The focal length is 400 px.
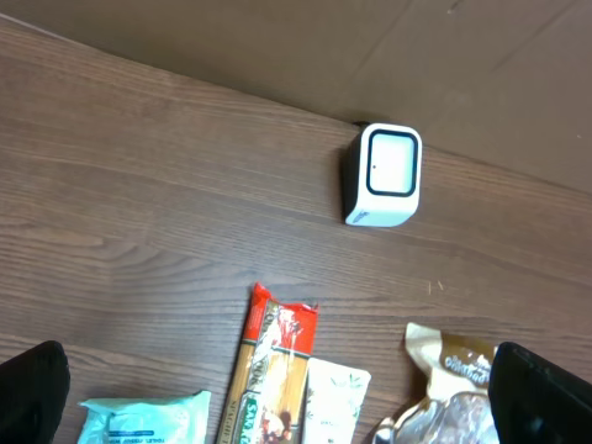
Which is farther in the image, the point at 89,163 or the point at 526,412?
the point at 89,163

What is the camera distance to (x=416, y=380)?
0.53 m

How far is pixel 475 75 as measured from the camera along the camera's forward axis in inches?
20.12

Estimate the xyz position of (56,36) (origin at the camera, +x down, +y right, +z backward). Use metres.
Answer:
(-0.252, -0.325, -0.521)

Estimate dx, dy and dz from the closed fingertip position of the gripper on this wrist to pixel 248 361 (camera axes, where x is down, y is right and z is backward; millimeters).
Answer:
(124, -48, -353)

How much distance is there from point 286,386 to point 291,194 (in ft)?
0.82

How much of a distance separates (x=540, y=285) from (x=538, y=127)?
0.801ft

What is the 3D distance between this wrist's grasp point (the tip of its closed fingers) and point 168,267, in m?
0.41

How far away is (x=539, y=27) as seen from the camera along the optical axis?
438 mm

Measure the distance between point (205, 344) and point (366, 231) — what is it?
27.0cm

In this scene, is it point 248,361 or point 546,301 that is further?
point 546,301

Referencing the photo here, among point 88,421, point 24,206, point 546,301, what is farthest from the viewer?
point 546,301

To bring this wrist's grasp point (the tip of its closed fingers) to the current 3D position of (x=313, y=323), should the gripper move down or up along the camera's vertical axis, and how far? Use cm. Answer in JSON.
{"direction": "down", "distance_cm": 8.9}

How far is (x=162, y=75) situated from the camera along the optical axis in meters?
0.55

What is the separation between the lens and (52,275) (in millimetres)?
436

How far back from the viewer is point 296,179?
1.863 feet

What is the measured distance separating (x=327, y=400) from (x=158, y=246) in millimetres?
279

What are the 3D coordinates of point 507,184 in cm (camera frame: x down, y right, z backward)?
(-6.3, 35.3, -68.8)

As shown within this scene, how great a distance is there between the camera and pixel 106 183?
1.590 ft

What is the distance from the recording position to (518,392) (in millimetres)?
80

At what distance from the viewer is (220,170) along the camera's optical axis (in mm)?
536

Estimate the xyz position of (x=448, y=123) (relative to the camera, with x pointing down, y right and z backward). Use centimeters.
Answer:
(-14.6, 22.5, -60.8)

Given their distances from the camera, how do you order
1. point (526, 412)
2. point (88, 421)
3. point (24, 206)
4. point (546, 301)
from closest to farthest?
1. point (526, 412)
2. point (88, 421)
3. point (24, 206)
4. point (546, 301)

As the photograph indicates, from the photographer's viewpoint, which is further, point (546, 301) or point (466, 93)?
point (546, 301)

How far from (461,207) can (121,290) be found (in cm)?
51.0

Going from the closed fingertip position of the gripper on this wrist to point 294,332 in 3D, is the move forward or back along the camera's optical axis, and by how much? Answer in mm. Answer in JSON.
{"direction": "forward", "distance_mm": 373}

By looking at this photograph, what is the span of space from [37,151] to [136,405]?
1.056 ft
